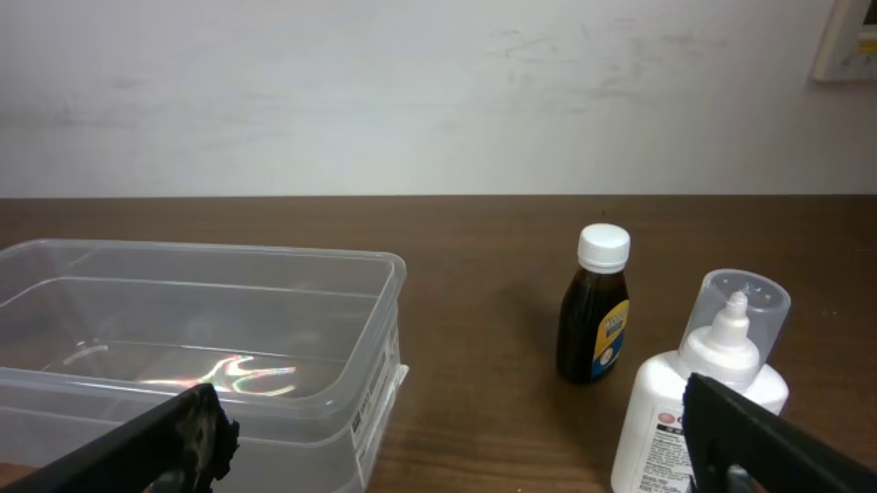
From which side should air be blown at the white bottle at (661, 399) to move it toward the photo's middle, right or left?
right

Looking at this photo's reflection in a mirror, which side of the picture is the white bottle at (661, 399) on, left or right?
left

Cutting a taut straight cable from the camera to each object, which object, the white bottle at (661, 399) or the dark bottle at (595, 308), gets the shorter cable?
the white bottle

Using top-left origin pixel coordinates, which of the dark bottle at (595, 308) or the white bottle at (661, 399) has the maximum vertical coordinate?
the white bottle

